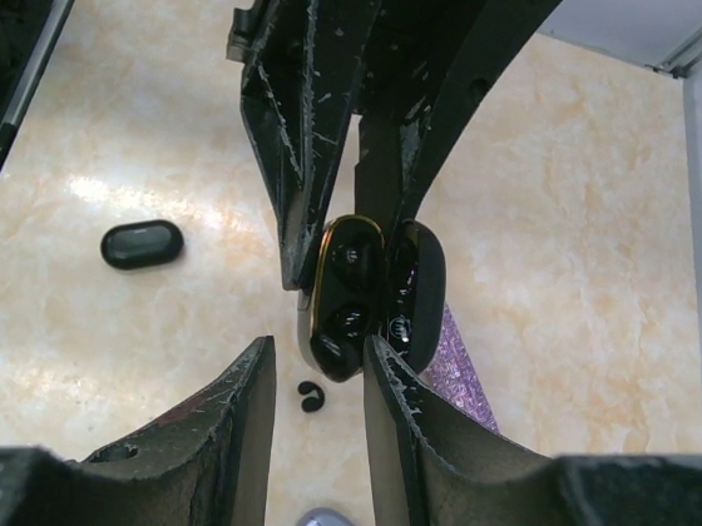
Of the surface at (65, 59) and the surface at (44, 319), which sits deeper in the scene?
The surface at (65, 59).
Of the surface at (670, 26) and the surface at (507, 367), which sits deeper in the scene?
The surface at (670, 26).
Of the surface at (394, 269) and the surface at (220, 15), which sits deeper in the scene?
The surface at (220, 15).
